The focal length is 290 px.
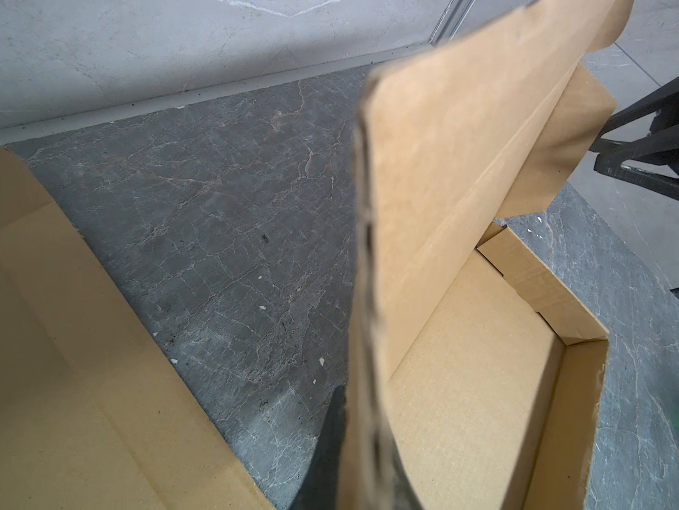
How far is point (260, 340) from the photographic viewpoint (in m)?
0.25

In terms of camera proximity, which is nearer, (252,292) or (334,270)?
(252,292)

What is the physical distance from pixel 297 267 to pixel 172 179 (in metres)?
0.14

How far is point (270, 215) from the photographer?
11.82 inches

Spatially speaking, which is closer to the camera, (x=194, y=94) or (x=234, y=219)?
(x=234, y=219)

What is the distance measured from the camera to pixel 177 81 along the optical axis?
0.33 m

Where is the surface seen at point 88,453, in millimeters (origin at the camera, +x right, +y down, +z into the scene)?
(-154, 114, 192)

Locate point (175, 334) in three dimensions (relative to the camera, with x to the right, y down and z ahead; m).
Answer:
(-0.126, 0.056, 0.232)

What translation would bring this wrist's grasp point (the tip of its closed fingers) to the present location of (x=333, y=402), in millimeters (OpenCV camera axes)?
(-6, -6, -10)

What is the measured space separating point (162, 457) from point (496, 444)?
28.3 cm

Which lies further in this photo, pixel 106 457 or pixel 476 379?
pixel 476 379

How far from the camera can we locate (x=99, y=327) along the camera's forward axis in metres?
0.22

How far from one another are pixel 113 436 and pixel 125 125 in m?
0.25

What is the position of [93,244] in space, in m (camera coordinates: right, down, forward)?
(-0.194, -0.008, 0.238)

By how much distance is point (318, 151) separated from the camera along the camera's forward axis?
1.175 ft

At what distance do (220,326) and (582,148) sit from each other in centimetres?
34.1

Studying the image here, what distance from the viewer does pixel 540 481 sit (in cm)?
26.4

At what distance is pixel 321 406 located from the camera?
24.5cm

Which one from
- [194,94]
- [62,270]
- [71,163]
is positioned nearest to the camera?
[62,270]

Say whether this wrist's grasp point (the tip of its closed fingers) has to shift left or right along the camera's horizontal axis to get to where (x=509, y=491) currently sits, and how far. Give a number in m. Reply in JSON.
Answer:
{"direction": "right", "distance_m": 0.151}

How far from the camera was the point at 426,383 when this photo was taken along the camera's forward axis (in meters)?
0.28

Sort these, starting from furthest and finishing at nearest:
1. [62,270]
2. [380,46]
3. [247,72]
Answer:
[380,46]
[247,72]
[62,270]

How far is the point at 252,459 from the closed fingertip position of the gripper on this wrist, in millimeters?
165

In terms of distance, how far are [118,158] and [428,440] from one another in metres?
0.37

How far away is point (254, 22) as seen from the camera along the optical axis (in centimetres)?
33.4

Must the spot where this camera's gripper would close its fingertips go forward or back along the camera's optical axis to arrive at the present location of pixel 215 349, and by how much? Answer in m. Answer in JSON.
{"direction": "forward", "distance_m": 0.141}

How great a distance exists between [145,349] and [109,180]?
14.5 centimetres
